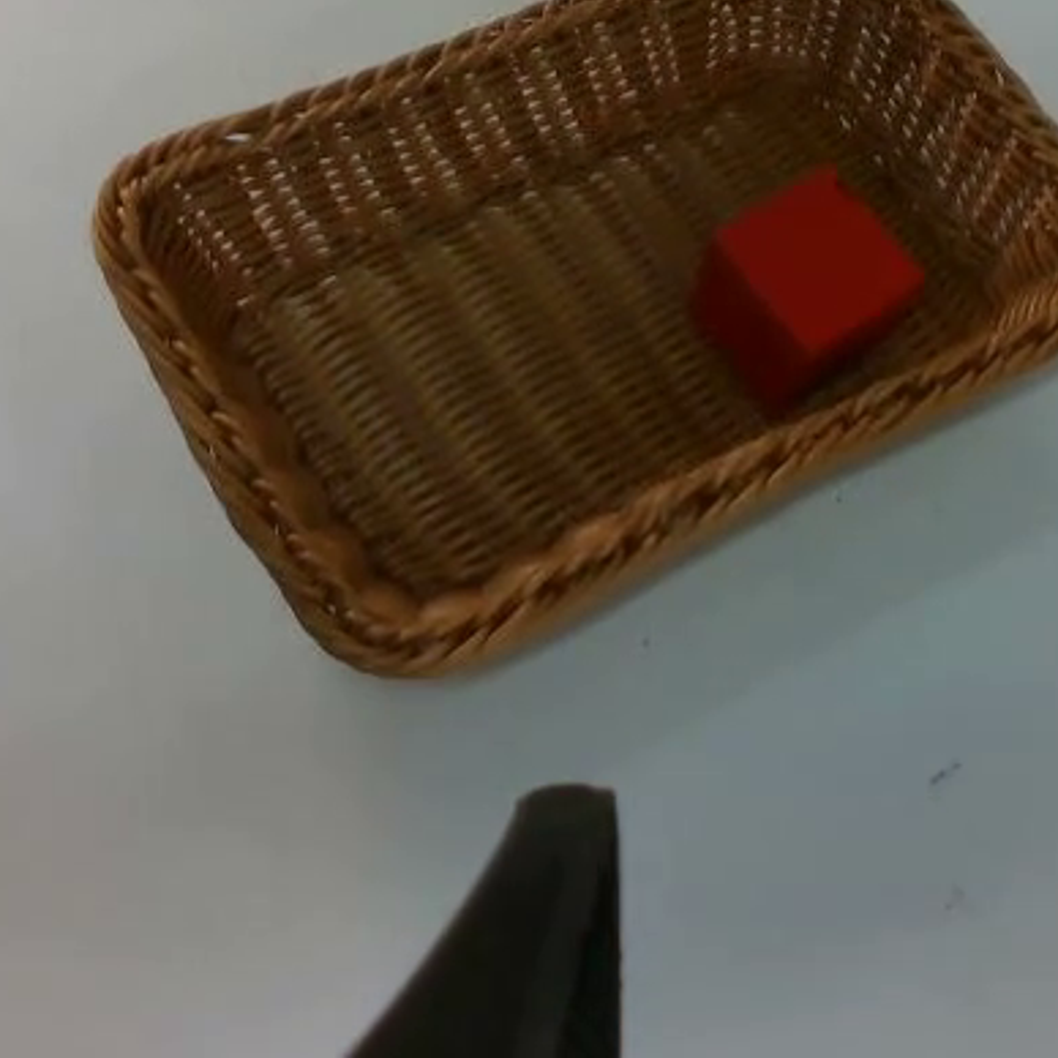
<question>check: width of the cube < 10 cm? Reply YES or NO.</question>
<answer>YES.</answer>
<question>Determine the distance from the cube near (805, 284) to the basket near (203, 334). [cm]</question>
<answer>18.2 cm.</answer>
